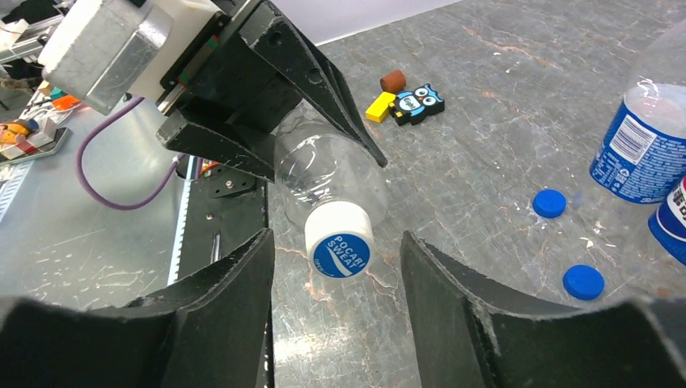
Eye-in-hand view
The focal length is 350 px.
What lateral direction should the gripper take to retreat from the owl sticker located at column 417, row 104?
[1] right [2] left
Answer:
[2] left
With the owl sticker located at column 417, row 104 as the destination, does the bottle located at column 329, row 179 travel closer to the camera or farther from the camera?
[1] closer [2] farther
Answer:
[2] farther
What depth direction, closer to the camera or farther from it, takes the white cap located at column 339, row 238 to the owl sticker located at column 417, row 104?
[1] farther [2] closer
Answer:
[1] farther
